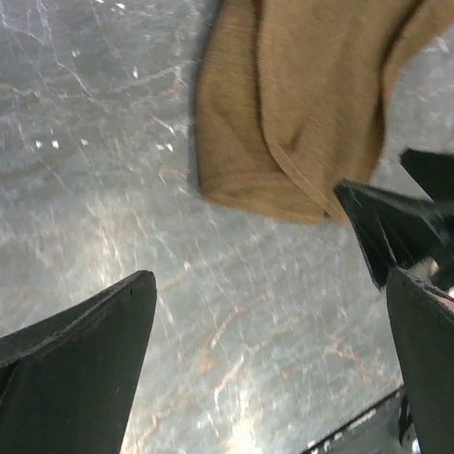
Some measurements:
Quick one: lateral offset from the jaws to the cloth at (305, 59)? -> Right 2.2 centimetres
How far does the cloth lie from the point of view of this shot? -> 25.0 centimetres
